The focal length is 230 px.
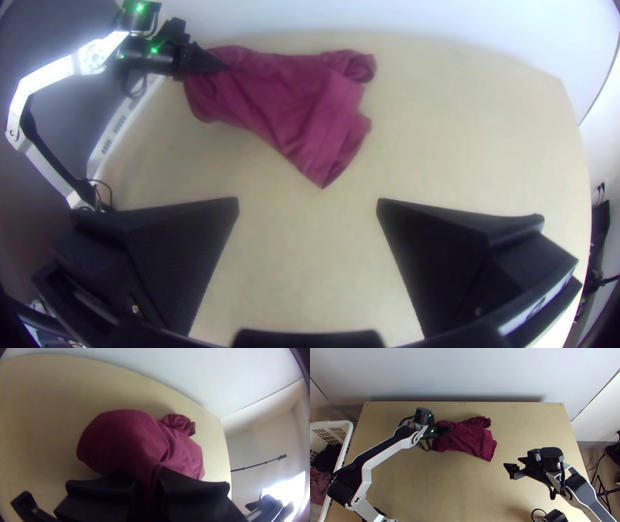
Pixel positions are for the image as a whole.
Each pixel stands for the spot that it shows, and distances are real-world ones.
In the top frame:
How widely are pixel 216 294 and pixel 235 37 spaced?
2.879 ft

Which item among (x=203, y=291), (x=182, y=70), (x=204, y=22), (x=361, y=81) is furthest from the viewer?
(x=204, y=22)

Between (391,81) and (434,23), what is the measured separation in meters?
0.282

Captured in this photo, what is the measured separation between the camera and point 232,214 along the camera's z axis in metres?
0.102

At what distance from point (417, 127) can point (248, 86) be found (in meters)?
0.265

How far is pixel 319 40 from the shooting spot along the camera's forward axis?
0.470 metres

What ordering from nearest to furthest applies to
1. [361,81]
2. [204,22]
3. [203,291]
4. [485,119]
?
1. [203,291]
2. [485,119]
3. [361,81]
4. [204,22]

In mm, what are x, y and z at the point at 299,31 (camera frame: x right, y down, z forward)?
(-34, -456, 616)

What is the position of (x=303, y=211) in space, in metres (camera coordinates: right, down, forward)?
(-0.009, 0.049, 0.296)

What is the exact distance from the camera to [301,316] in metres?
0.234

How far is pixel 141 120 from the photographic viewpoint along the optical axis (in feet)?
1.895

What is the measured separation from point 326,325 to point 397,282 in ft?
0.316

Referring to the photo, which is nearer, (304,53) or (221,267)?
(221,267)

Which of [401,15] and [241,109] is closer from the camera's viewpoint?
[241,109]

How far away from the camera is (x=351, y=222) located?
0.888 feet

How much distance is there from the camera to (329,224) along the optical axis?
278mm

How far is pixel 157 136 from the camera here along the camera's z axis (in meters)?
0.490

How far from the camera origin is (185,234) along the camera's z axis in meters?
0.066

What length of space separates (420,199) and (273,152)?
22.9cm

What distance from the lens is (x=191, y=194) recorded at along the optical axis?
1.198 ft

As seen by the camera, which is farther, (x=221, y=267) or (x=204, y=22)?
(x=204, y=22)

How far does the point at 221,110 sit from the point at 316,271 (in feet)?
0.895

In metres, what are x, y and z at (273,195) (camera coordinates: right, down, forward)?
(-0.053, 0.031, 0.320)
